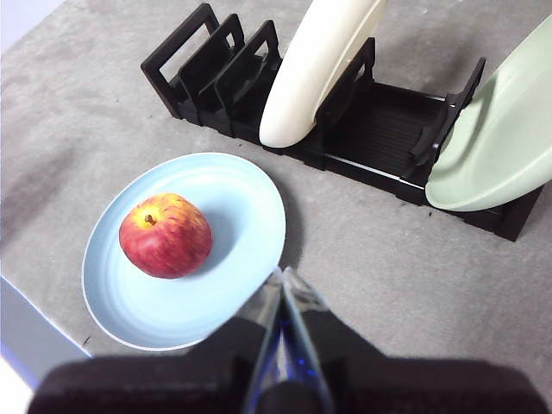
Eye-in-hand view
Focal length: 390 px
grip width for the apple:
3 in
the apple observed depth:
12 in
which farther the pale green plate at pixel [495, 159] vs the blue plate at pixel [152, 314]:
the blue plate
